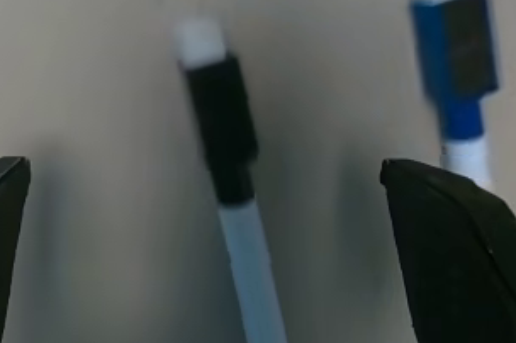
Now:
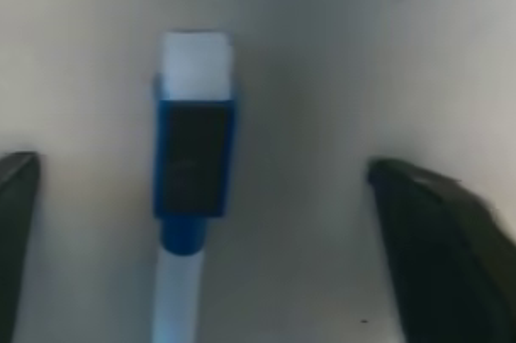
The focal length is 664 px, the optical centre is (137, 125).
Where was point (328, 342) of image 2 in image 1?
out of view
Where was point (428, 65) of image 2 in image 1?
out of view
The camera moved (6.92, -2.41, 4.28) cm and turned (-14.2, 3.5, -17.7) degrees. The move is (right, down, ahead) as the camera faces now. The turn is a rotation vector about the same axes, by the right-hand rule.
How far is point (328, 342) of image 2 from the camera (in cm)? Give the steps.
In image 1: out of view, so can't triangulate
Estimated depth: about 14.9 cm
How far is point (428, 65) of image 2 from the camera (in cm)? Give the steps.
In image 1: out of view, so can't triangulate
Estimated depth: about 11.2 cm
